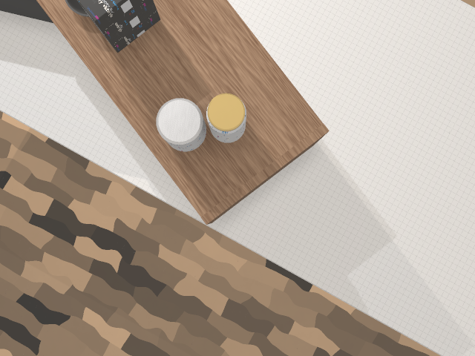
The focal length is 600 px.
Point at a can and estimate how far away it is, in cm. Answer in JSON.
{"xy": [181, 124], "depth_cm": 94.1}
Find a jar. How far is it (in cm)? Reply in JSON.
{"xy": [226, 117], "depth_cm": 90.9}
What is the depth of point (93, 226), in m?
2.148
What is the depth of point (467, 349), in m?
1.253
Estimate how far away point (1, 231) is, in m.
2.147
